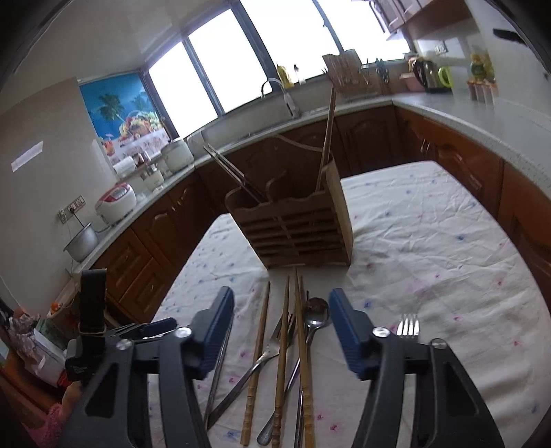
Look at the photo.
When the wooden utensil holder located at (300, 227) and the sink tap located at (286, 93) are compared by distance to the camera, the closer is the wooden utensil holder.
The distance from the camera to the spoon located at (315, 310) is 23 cm.
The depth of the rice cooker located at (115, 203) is 100 cm.
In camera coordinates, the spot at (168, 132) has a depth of 201 cm.
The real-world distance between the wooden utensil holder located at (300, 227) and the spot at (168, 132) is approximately 249 cm.
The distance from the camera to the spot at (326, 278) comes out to 28 cm.
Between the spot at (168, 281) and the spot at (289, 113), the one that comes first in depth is the spot at (168, 281).
